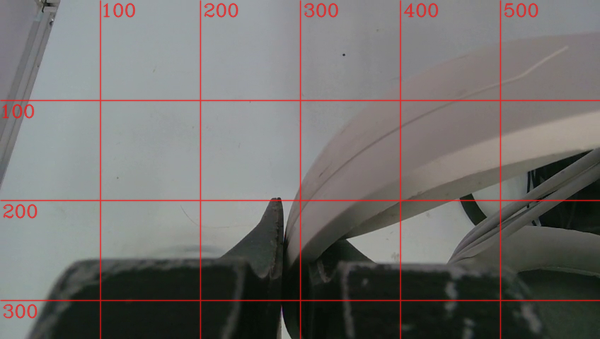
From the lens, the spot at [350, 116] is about 17 inches away.
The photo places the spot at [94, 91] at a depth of 17 inches.
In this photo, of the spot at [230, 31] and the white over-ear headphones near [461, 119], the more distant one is the spot at [230, 31].
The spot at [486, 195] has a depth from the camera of 15 inches.
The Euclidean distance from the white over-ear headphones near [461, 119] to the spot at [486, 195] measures 15 inches.
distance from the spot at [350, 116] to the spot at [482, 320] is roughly 16 inches
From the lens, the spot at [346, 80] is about 18 inches away.
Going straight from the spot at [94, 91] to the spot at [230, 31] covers 8 inches.
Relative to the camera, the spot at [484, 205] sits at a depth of 15 inches.
